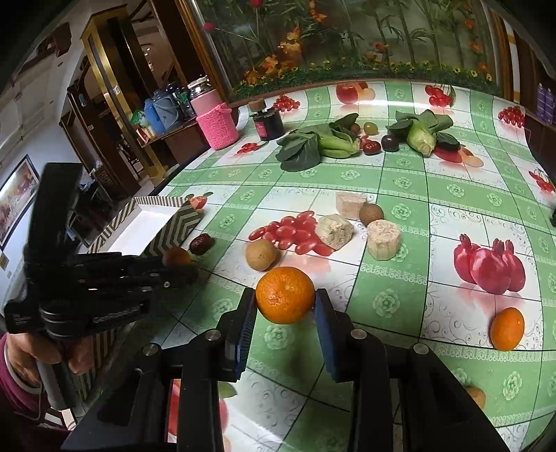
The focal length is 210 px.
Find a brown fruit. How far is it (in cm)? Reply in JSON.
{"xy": [369, 212], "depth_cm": 17.3}
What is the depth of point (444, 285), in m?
0.13
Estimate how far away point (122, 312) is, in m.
0.10
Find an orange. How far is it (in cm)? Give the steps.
Pixel: (284, 294)
Endpoints: (255, 295), (314, 295)
Span in the image = 314 - 255 = 59 px
True span: about 3.1 cm
Distance = focal length * true span / span in the image = 210 * 3.1 / 59 = 11.0 cm
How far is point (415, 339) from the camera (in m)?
0.11
